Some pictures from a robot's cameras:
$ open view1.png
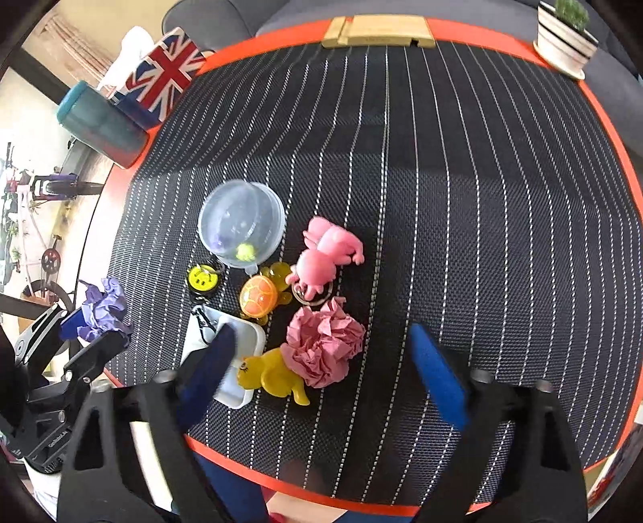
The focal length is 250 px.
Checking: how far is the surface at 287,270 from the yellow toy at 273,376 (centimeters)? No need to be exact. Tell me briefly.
Roughly 6 cm in a straight line.

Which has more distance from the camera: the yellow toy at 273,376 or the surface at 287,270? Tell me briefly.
My answer is the surface at 287,270.

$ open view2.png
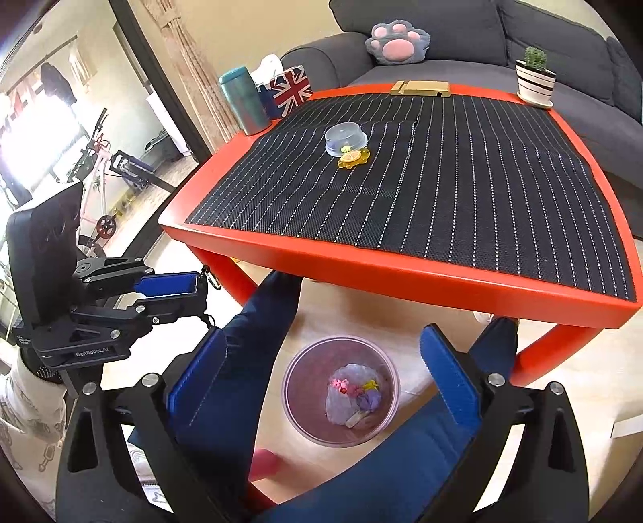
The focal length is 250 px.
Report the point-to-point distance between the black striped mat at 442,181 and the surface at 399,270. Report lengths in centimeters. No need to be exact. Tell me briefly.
Around 12 cm.

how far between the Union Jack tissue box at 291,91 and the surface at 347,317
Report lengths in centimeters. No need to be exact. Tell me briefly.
Estimated: 61 cm.

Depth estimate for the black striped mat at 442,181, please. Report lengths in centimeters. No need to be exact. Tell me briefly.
Around 23 cm.

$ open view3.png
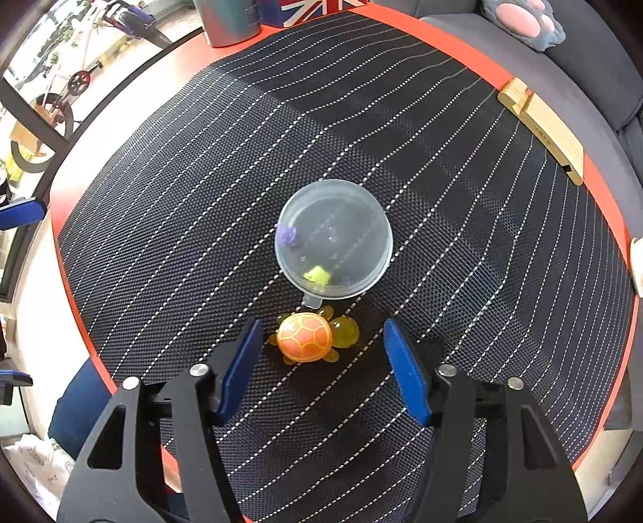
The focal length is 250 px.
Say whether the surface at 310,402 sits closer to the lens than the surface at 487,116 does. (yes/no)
yes

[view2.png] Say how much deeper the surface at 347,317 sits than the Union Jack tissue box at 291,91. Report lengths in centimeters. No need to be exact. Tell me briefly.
Roughly 19 cm.

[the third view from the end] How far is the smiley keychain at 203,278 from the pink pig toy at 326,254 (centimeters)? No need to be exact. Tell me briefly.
Roughly 8 cm.

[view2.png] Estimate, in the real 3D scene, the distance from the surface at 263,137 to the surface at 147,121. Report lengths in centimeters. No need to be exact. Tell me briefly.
It's about 291 cm.

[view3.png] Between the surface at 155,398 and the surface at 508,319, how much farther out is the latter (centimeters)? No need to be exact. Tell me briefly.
6 cm more distance.

